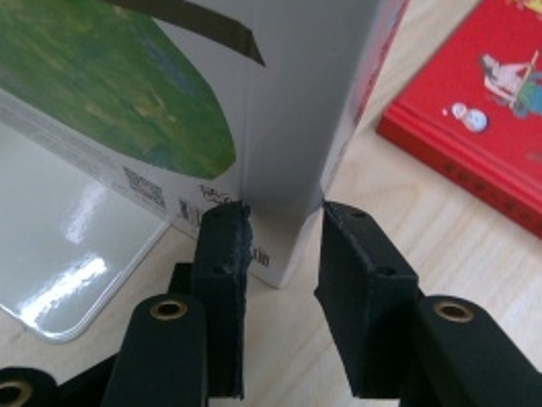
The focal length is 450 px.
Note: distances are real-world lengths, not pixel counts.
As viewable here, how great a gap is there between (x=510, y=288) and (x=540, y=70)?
9.0 centimetres

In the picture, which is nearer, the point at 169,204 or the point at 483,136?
the point at 169,204

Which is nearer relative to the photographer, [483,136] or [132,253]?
[132,253]

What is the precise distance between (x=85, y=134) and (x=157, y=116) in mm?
41

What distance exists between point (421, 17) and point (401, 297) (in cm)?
17.3

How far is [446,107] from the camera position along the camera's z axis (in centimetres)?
16.8

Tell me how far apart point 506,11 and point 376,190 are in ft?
0.344

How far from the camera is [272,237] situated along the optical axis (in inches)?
3.91

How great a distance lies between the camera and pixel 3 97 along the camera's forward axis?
0.140 m

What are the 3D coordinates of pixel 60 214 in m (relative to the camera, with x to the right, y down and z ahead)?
(-0.071, 0.004, 0.146)

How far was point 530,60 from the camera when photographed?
0.183 metres

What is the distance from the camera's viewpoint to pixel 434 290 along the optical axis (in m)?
0.146

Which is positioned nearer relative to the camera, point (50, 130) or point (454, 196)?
point (50, 130)

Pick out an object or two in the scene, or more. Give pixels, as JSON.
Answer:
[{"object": "white-spined book", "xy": [282, 95]}]

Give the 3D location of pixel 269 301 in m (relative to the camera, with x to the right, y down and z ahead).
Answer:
(0.000, 0.031, 0.140)

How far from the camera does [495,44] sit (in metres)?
0.186

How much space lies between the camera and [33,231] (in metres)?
0.142

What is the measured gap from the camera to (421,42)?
19.9 cm
